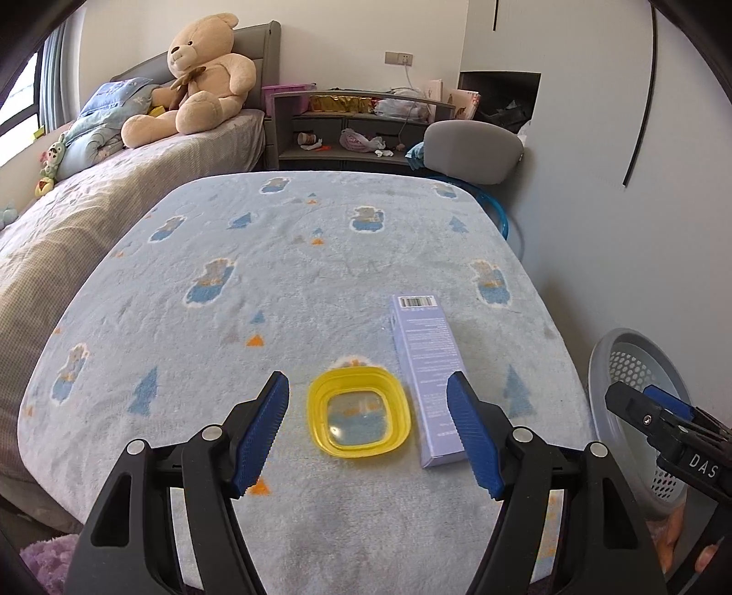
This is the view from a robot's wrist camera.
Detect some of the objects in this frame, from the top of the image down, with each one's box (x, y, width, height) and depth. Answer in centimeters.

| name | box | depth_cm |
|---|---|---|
| white plastic bag | [375, 89, 54, 33] | 125.3 |
| gray chair | [424, 119, 99, 120] | 77.6 |
| white plastic bag | [339, 128, 47, 25] | 114.5 |
| purple cardboard box | [390, 295, 76, 172] | 21.3 |
| yellow plastic container | [307, 366, 104, 92] | 20.9 |

